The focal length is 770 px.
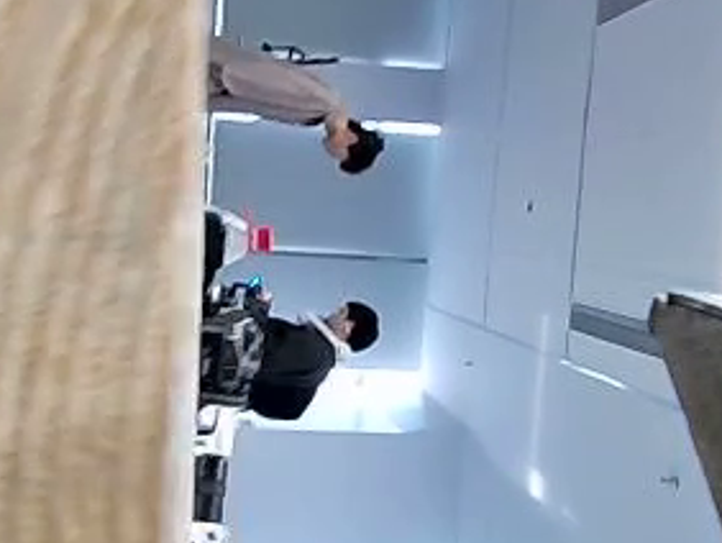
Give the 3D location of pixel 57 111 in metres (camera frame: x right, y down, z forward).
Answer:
(-0.027, -0.014, 0.066)

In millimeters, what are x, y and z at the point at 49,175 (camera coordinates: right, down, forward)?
(-27, -8, 65)

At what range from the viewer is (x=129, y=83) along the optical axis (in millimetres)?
68

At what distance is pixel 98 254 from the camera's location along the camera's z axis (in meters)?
0.065

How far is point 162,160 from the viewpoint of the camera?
0.068 m

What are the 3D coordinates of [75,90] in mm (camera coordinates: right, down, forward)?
(-25, -16, 67)

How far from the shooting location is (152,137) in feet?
0.222

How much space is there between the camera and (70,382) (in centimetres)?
6.4

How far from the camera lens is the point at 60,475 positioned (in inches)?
2.47

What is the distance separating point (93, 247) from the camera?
6.5 centimetres

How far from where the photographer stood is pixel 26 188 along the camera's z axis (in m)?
0.065

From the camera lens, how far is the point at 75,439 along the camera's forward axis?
6.3 centimetres
